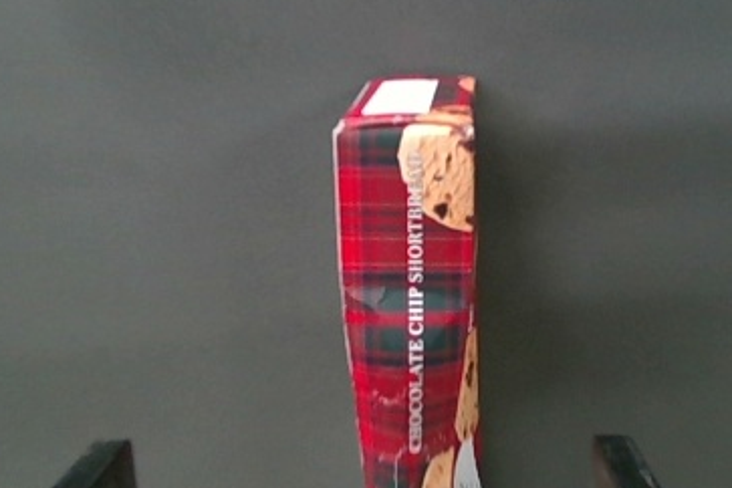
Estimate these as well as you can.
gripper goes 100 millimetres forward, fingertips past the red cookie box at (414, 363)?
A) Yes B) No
A
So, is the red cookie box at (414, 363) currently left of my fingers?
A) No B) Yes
A
